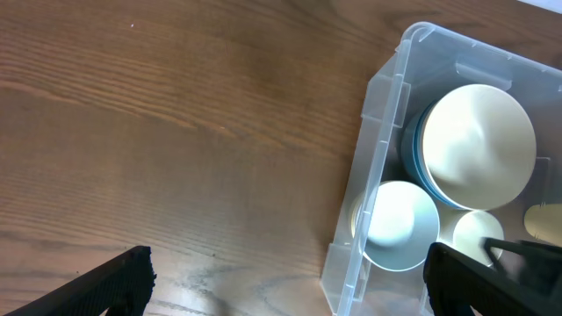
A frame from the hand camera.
For a straight-on approach to the container near (442, 61), shift the end effector 22.0 cm right and 2.2 cm up.
The distance separating the white bowl near (477, 132) from the fingertips is 43.8 cm.
In camera coordinates, the container near (442, 61) has a depth of 38.8 cm.
